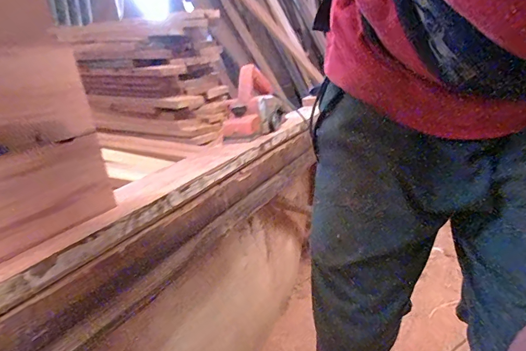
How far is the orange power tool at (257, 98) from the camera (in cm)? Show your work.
Edge pixels: (251, 63), (251, 139)
Real size across the line of sight ≈ 18.4 cm
Size in the image = 139 - 63 = 76 px
Focal length ≈ 380 px
Depth = focal length × real size / size in the image = 380 × 18.4 / 76 = 92.0 cm
